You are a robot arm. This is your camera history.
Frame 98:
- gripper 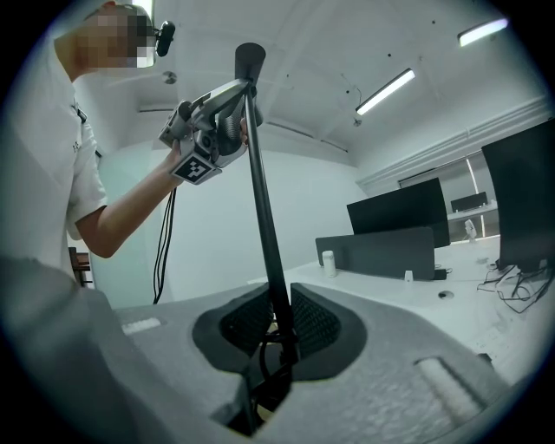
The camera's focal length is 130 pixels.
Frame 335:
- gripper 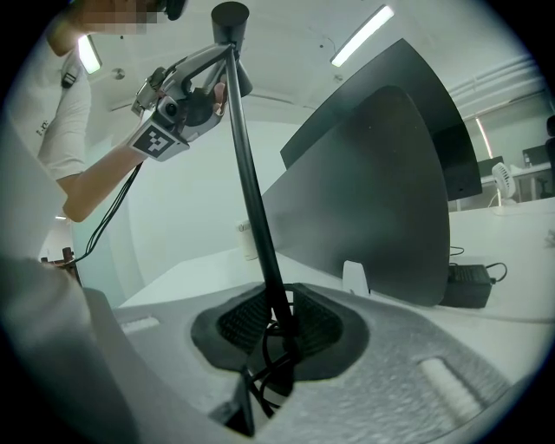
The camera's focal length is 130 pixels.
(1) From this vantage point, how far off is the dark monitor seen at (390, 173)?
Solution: about 0.11 m
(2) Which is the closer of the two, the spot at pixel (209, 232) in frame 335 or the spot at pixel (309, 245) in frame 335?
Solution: the spot at pixel (309, 245) in frame 335
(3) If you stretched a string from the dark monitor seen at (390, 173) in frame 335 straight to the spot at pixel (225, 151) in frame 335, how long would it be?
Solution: about 1.95 m
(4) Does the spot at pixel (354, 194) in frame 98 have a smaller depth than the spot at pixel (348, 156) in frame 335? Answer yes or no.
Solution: no
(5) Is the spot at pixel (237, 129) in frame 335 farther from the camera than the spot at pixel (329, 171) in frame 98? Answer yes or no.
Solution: no
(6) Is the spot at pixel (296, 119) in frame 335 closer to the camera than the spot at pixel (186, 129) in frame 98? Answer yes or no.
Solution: no
